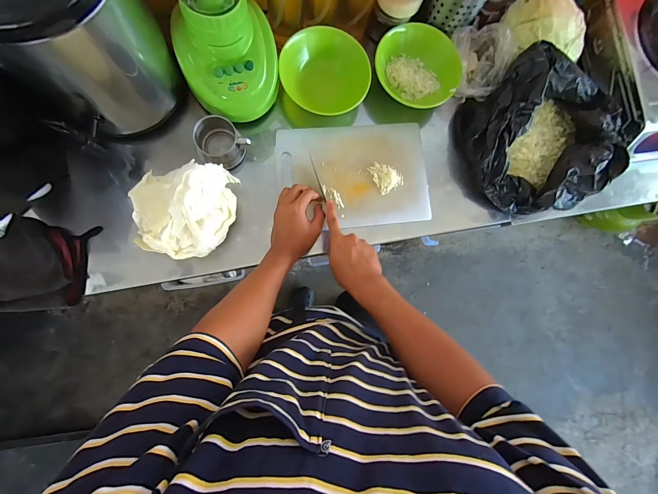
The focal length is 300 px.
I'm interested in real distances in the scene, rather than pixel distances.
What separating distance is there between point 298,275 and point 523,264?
3.563ft

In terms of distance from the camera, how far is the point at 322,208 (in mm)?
592

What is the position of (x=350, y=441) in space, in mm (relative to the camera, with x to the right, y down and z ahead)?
(18, 159, 249)

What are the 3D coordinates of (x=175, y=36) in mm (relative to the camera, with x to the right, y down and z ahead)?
(-256, -350, 505)

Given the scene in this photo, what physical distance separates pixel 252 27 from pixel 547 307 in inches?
66.36

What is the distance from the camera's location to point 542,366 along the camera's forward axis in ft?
4.750

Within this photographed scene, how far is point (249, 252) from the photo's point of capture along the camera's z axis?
1.898 feet

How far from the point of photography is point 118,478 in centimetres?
21.1

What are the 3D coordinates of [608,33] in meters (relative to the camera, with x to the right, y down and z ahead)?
(0.572, -0.436, 0.620)

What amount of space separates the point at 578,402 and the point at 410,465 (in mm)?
1797

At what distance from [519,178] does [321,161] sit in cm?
39.2

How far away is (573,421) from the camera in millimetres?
1453

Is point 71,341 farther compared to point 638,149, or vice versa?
point 71,341

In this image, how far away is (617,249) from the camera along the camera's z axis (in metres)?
1.519

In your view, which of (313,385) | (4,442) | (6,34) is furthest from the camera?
(4,442)

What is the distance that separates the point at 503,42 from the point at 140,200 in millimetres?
708

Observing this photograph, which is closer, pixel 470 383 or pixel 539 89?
pixel 470 383

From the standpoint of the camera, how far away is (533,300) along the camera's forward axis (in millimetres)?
1464

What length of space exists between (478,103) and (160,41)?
1.921 feet

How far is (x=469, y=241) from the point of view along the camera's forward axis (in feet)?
4.747

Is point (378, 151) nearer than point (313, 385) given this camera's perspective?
No

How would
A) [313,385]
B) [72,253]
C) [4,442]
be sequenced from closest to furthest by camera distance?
1. [313,385]
2. [72,253]
3. [4,442]

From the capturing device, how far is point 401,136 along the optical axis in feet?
2.070
